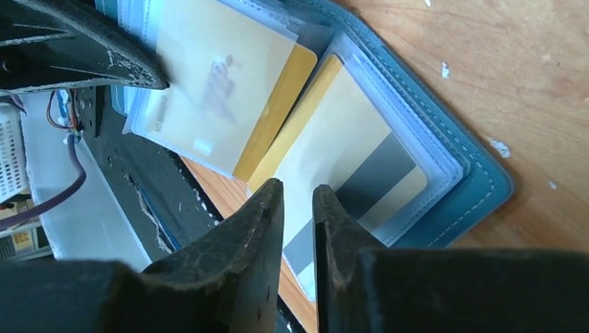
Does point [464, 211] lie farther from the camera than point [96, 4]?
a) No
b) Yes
a) No
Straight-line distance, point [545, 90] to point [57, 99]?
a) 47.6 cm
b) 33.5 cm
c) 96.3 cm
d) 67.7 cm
a) 47.6 cm
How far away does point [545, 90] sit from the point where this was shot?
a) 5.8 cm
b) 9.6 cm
b) 9.6 cm
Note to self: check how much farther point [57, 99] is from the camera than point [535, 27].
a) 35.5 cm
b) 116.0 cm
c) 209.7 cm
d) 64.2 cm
a) 35.5 cm
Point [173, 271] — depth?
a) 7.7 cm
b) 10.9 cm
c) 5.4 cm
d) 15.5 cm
a) 7.7 cm
